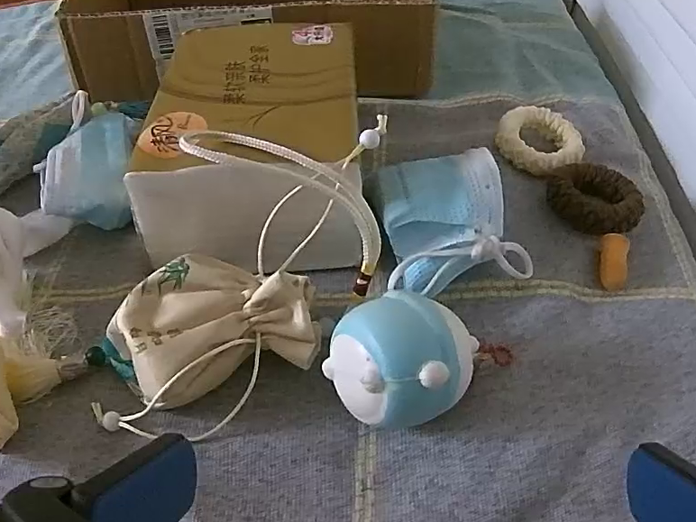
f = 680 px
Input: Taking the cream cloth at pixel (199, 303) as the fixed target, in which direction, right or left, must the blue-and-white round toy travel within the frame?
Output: left
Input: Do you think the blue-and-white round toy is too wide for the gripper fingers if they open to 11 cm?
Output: no
